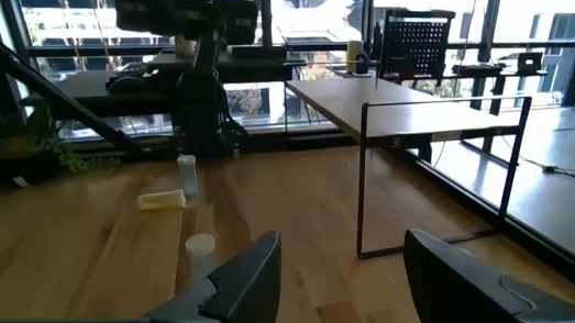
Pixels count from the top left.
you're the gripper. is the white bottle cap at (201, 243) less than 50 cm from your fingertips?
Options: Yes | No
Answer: Yes
